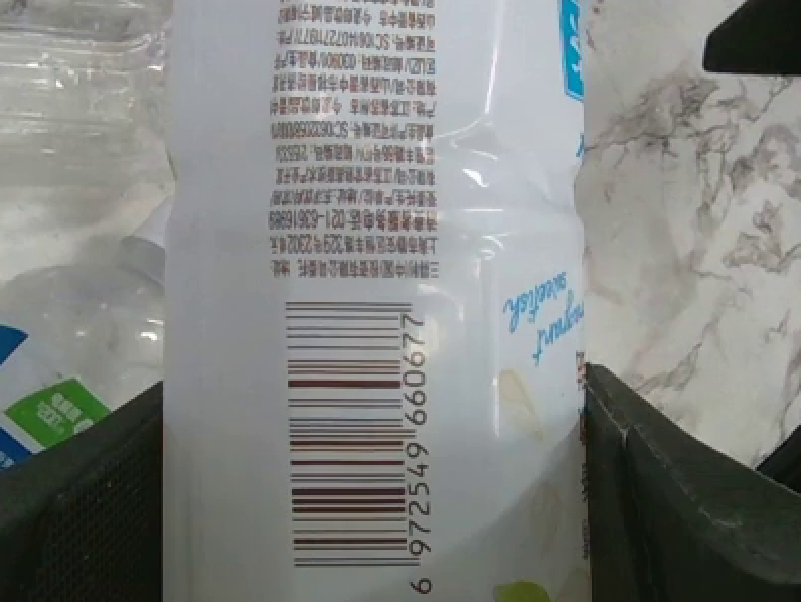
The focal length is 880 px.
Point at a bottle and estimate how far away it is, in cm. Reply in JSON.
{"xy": [375, 182], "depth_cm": 10.4}
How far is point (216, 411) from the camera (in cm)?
10.3
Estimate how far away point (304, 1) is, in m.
0.105
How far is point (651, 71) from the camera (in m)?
0.449
